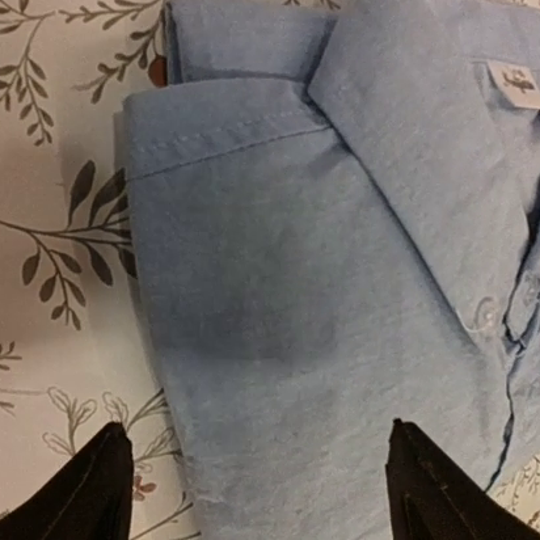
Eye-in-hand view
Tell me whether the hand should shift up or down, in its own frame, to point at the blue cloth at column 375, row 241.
up
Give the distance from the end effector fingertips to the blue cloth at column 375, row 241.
roughly 5.9 cm
